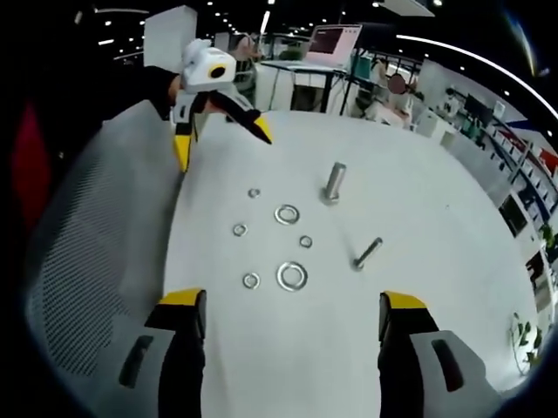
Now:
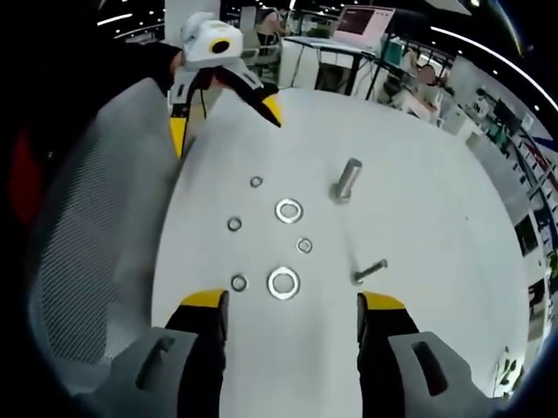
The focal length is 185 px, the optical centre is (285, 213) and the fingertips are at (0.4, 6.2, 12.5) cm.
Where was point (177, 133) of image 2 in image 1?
[182, 149]
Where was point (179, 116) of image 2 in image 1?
[183, 133]
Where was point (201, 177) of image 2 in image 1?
[201, 193]
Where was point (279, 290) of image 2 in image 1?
[288, 283]
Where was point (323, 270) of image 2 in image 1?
[325, 262]
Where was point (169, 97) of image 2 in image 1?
[172, 116]
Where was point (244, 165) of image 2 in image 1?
[241, 178]
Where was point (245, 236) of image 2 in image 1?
[250, 239]
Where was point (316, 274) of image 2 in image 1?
[321, 266]
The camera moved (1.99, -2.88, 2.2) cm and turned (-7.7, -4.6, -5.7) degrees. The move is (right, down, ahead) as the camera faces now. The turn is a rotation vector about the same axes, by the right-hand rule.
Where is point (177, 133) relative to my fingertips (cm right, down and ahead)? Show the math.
Same point in image 1: (182, 149)
Lens distortion: too large to triangulate
Depth by eye: about 17.4 cm
Right of the camera: about -12.5 cm
Down from the camera: about -9.2 cm
Offset = (right, down, depth) - fingertips = (-12.5, -9.2, 17.4) - (0.4, 6.2, 12.5) = (-12.9, -15.4, 4.9) cm
Between the fingers? no
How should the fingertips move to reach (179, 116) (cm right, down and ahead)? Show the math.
Same point in image 1: (183, 133)
Lens distortion: too large to triangulate
Depth by eye: about 17.1 cm
Right of the camera: about -12.5 cm
Down from the camera: about -11.5 cm
Offset = (right, down, depth) - fingertips = (-12.5, -11.5, 17.1) - (0.4, 6.2, 12.5) = (-12.9, -17.7, 4.6) cm
Between the fingers? no
